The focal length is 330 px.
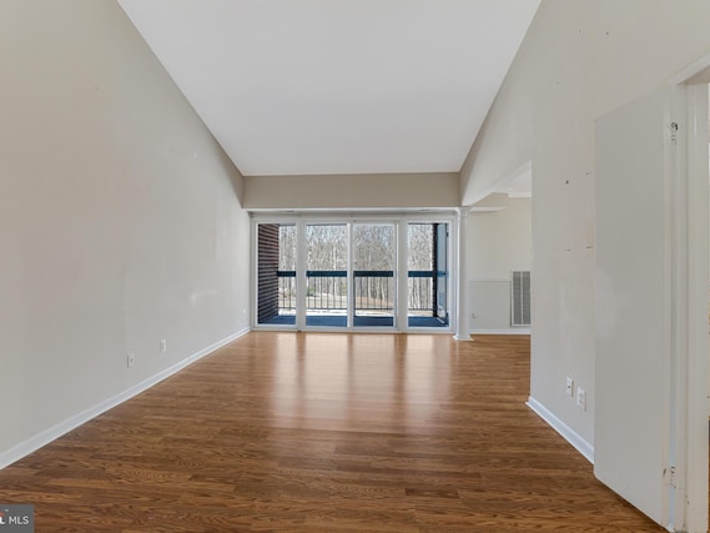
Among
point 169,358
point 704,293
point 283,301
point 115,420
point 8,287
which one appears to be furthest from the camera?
point 283,301

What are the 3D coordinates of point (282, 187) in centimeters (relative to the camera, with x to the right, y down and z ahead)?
(-124, -134, 554)

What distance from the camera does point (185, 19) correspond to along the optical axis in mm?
2962

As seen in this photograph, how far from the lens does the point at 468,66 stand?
341 cm

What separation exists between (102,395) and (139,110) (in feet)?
8.54

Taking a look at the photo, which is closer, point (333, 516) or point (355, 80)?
point (333, 516)

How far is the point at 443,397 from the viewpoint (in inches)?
121

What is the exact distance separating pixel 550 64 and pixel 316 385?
11.4 ft

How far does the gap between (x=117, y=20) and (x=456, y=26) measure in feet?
9.81

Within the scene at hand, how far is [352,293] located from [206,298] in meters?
2.56

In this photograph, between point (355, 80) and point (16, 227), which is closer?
point (16, 227)

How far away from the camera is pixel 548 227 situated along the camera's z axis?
265cm

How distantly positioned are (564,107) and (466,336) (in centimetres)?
388

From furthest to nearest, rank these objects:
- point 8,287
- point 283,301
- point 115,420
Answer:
point 283,301
point 115,420
point 8,287

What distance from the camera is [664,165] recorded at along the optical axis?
1.56m

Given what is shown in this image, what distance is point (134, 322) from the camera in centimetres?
304

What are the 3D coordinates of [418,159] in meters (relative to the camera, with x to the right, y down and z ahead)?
(0.97, -1.64, 5.03)

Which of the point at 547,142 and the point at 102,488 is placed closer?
the point at 102,488

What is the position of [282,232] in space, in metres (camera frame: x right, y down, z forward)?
(-1.38, -0.64, 6.18)

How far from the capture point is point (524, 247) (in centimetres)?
587

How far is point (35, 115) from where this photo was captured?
2.13m

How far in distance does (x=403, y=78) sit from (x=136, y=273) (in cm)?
339

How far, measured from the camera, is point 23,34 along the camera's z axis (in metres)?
2.04
